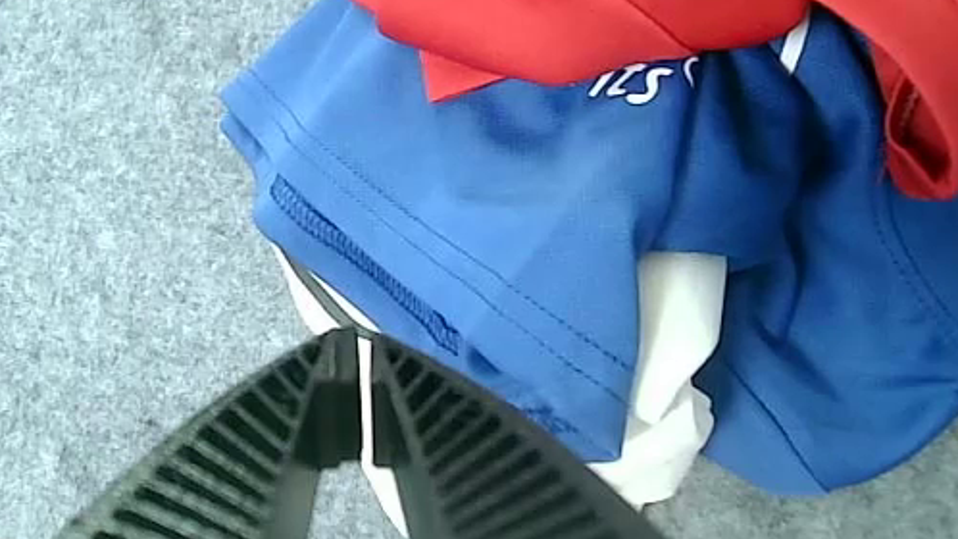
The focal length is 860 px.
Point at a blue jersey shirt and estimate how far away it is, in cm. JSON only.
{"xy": [487, 220], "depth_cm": 22.7}
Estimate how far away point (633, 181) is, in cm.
20.5
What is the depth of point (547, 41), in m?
0.220
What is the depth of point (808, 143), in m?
0.247
